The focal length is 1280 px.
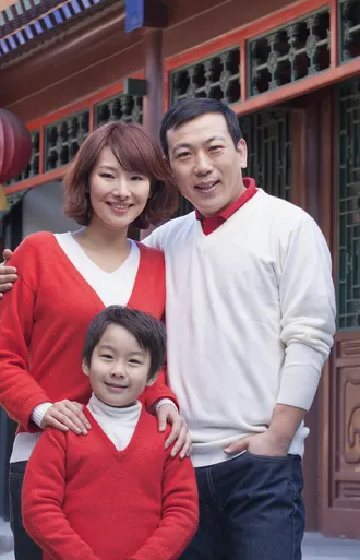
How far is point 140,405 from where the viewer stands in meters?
3.02

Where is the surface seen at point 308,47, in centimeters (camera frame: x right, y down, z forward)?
(62, -113, 623)

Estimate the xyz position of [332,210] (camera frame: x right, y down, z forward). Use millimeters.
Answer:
(873, -401, 7346)

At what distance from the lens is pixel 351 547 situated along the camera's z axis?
259 inches

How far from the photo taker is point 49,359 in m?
3.02

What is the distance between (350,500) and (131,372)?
4.43 meters

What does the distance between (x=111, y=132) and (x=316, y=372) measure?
0.76 metres

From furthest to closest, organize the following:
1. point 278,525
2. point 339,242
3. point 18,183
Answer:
point 18,183 → point 339,242 → point 278,525

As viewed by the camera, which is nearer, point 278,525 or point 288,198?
point 278,525

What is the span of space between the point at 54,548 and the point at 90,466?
20cm

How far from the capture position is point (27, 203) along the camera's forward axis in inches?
396

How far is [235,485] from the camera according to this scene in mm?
2942

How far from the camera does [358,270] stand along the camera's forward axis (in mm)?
7195

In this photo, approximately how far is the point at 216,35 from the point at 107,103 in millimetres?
1400

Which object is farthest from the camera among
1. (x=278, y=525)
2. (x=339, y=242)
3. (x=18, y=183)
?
(x=18, y=183)

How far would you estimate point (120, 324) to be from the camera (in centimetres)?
294

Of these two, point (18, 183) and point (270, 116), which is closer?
point (270, 116)

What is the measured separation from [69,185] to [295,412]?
0.79 metres

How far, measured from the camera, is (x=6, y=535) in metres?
8.50

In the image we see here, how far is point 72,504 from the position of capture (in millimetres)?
2914

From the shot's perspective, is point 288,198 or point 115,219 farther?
point 288,198

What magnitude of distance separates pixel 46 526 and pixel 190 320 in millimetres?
598

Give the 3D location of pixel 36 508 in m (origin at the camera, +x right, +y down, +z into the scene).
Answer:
(-0.32, 0.51, 2.87)
